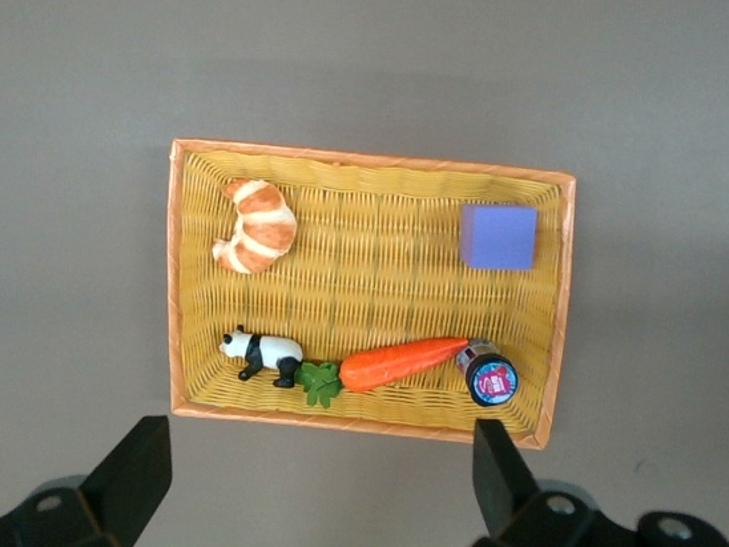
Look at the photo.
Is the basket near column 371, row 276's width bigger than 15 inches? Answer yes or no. No.
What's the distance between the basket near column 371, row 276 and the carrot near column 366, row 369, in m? 0.101 meters.
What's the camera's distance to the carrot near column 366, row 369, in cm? 55.4 centimeters.
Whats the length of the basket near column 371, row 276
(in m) 0.397 meters.
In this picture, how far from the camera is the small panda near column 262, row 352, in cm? 55.6 centimeters.
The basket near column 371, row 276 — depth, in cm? 57.4 centimeters.
